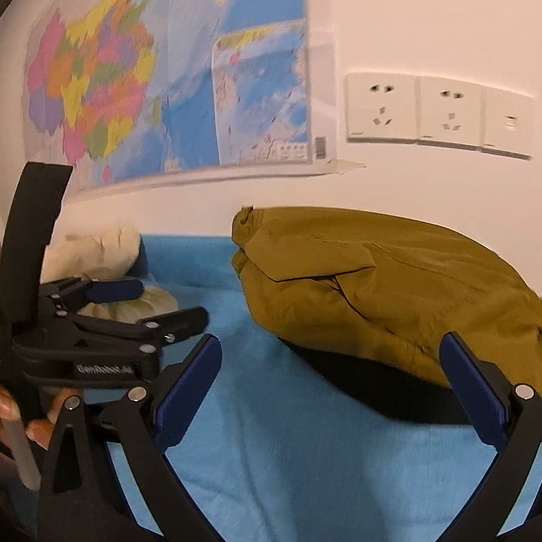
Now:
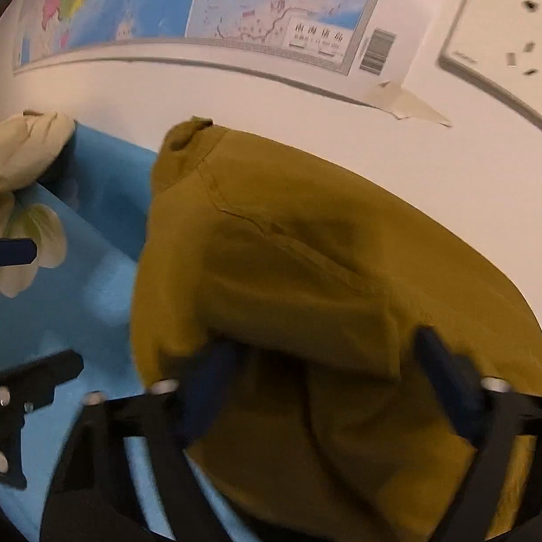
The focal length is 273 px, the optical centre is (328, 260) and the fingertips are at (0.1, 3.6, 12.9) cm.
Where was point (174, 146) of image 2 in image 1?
[242, 222]
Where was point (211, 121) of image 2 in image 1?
[252, 207]
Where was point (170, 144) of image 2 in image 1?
[239, 221]
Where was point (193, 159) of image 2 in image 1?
[254, 225]
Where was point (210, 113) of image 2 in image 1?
[248, 203]
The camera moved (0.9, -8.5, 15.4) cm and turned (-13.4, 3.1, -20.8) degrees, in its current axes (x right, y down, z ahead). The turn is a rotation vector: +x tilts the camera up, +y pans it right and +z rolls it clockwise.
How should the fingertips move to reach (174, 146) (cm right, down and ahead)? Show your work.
Same point in image 1: (242, 222)
Lens distortion: too large to triangulate
Estimated depth: about 13.7 cm
Right of the camera: about -9.4 cm
Down from the camera: about -7.0 cm
Offset = (right, down, depth) - fingertips = (-9.4, -7.0, 13.7) - (0.1, 3.6, 12.9) = (-9.5, -10.6, 0.8) cm
Would closing now pinch that exact spot? no
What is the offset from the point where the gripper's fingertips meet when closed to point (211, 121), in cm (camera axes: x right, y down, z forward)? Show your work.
Same point in image 1: (252, 207)
Lens distortion: too large to triangulate
Estimated depth: about 15.7 cm
Right of the camera: about -8.0 cm
Down from the camera: about -9.5 cm
Offset = (right, down, depth) - fingertips = (-8.0, -9.5, 15.7) - (0.1, 3.6, 12.9) = (-8.1, -13.1, 2.8) cm
Would closing now pinch that exact spot? no
